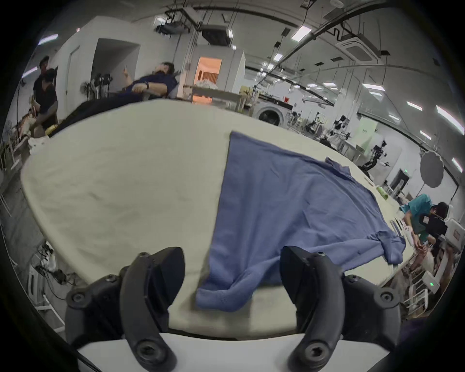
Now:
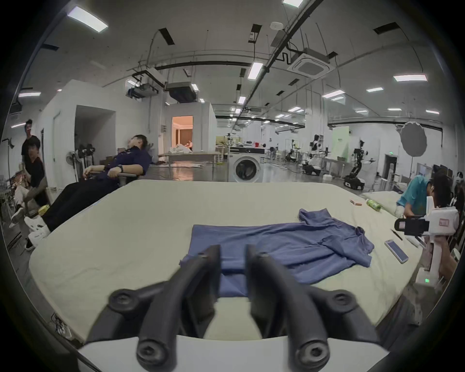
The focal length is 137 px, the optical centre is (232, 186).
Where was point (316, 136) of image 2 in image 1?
[343, 117]
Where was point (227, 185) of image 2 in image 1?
[256, 120]
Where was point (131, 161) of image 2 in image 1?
[158, 81]
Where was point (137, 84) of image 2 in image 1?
[168, 21]
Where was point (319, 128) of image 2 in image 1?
[347, 112]
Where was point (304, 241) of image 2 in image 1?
[331, 179]
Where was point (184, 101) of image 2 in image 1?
[216, 43]
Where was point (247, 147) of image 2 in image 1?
[276, 99]
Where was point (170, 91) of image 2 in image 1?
[203, 32]
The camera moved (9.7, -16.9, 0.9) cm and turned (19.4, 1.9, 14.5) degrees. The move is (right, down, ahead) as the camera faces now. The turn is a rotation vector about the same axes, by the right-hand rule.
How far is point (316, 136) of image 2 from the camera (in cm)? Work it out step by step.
Same point in image 1: (343, 117)
Lens distortion: too large to triangulate
Estimated depth ≈ 440.3 cm
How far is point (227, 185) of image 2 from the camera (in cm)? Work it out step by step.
Same point in image 1: (256, 120)
Lens distortion: too large to triangulate
Estimated depth ≈ 102.8 cm
